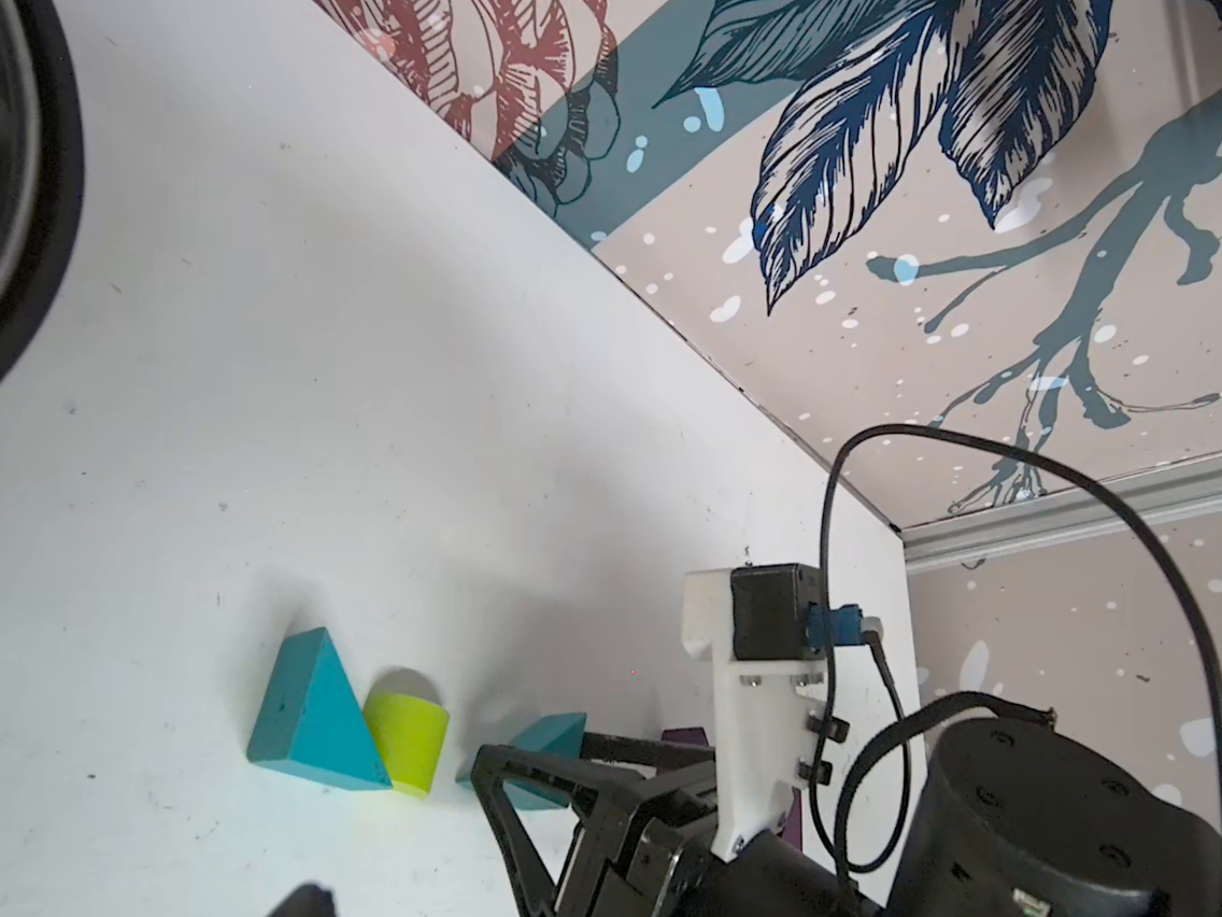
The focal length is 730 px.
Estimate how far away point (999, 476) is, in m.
0.773
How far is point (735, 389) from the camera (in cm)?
65.0
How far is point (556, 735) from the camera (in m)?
0.326
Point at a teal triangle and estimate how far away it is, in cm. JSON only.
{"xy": [312, 738], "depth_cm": 23.2}
